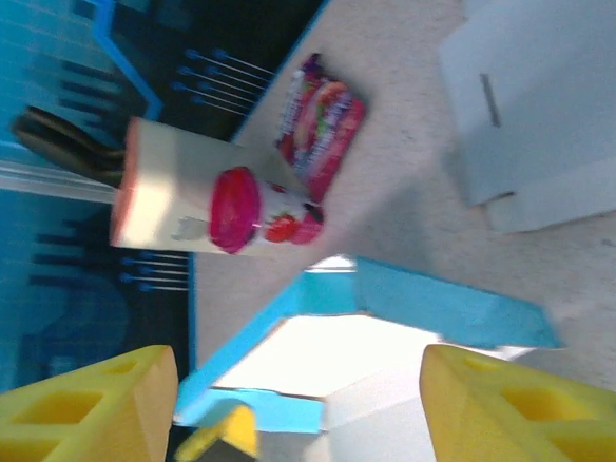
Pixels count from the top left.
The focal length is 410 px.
- Which direction and how far sideways to align the fingertips with the box at pixel (343, 345)? Report lengths in centimeters. A rough figure will do.
= 3 right
- please estimate depth for the box at pixel (343, 345)
Report lengths in centimeters. A rough figure will do. Digits only.
= 30
